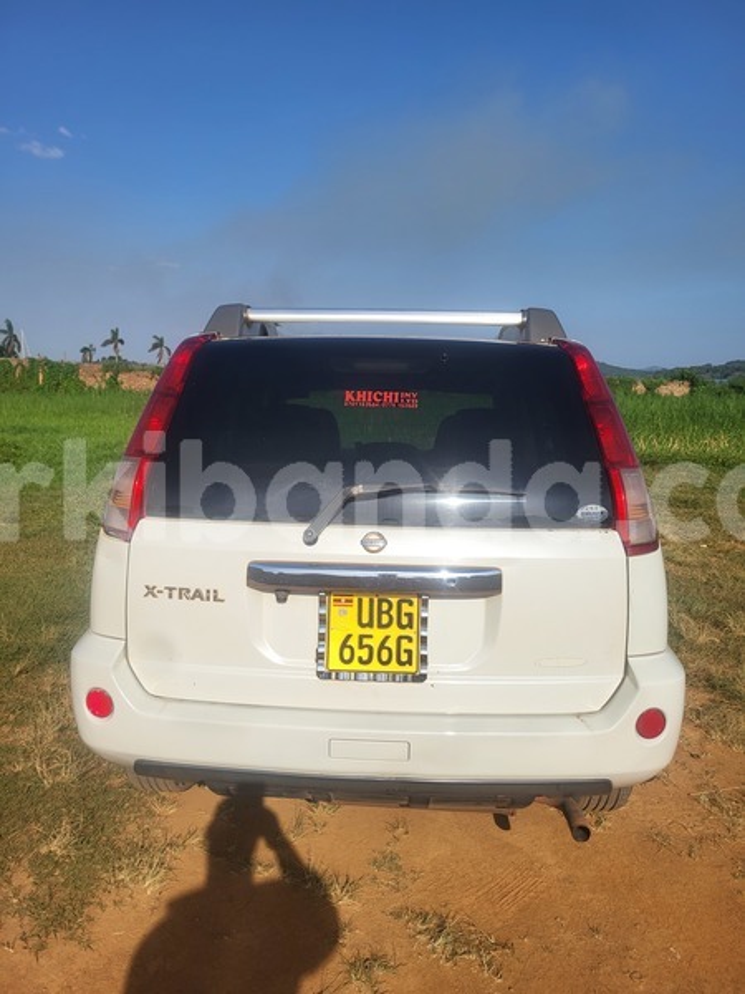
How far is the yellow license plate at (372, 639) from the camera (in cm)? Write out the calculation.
Endpoints: (324, 635), (420, 635)
Real size ≈ 24.8 cm
Apparent size = 420 - 324 = 96 px
Focal length ≈ 750 px
Depth = focal length × real size / apparent size = 750 × 24.8 / 96 = 193.8 cm
